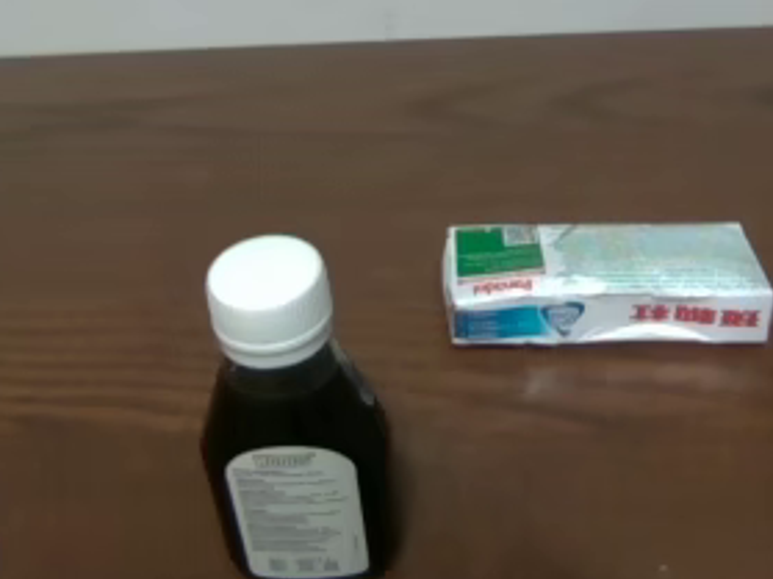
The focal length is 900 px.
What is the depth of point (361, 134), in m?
0.505
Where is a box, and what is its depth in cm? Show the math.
Pixel: (555, 283)
Opposite edges: (444, 285), (768, 285)
Size in the image = 768 - 444 = 324 px
Physical size ≈ 11.9 cm
Depth = focal length * physical size / size in the image = 900 * 11.9 / 324 = 33.1 cm
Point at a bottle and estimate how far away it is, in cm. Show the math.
Pixel: (295, 436)
Opposite edges: (205, 422), (379, 407)
Size in the image = sqrt((379 - 205)^2 + (422 - 407)^2) = 175 px
Physical size ≈ 4.7 cm
Depth = focal length * physical size / size in the image = 900 * 4.7 / 175 = 24.2 cm
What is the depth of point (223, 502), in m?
0.252
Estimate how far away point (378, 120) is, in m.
0.516
